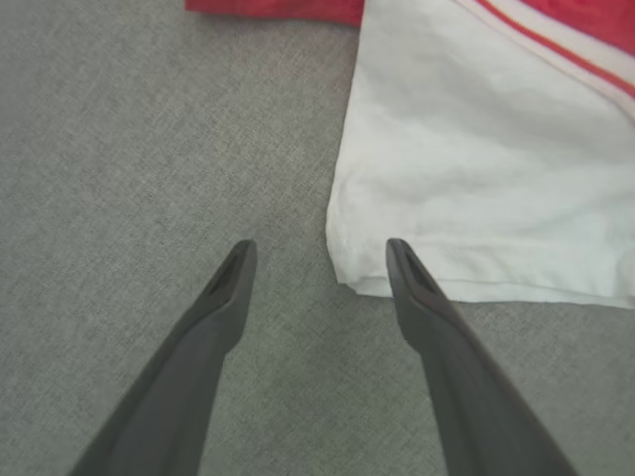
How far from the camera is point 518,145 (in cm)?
13.1

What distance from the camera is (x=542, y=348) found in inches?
5.42

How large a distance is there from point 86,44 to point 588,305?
0.250 metres

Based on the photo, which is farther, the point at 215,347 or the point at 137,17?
the point at 137,17

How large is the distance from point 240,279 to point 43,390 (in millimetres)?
136

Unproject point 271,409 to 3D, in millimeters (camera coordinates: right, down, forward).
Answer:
(-20, 73, 141)

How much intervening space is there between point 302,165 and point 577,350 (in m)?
0.139

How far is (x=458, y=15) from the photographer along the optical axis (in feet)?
0.363

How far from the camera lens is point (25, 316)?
14.5 centimetres

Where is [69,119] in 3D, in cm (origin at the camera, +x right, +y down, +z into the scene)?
(-11.4, -5.5, 14.3)

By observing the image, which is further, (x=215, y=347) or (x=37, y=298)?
(x=37, y=298)

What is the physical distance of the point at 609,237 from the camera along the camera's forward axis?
0.130 m

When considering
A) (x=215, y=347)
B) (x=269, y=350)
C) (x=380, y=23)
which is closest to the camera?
(x=215, y=347)

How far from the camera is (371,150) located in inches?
5.14

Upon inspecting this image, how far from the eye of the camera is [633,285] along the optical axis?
13.0 cm

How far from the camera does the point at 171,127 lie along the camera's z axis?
0.138m

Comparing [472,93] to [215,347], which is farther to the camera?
[472,93]

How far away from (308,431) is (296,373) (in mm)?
26

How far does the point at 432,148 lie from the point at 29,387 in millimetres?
210

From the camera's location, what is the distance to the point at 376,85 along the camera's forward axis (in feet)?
0.418

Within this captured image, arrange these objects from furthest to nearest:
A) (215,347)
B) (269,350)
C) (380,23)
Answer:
(269,350), (380,23), (215,347)

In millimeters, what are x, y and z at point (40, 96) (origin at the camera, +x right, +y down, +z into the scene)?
(-131, -67, 145)

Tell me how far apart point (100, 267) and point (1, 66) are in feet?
0.385
